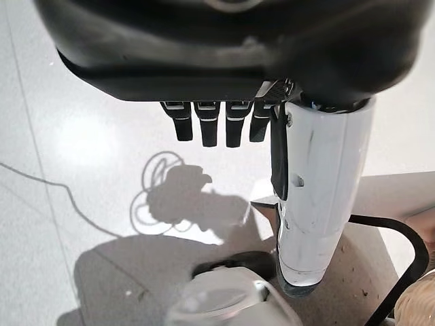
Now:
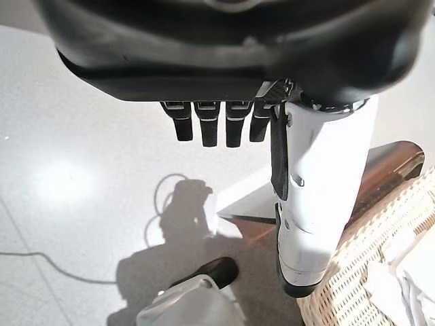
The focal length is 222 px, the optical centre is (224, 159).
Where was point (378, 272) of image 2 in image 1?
out of view
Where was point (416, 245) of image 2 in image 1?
out of view
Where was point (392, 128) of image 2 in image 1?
out of view
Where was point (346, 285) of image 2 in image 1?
out of view
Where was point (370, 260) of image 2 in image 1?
out of view
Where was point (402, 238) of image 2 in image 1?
out of view
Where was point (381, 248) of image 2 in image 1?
out of view
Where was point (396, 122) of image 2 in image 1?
out of view
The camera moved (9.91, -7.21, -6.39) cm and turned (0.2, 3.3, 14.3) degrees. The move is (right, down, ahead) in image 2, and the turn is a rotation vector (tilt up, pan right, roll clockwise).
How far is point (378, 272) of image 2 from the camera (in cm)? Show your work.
In image 1: out of view, so can't triangulate
Depth ≈ 28.6 cm
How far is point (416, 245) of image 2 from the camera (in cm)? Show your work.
In image 1: out of view, so can't triangulate
Depth ≈ 30.2 cm
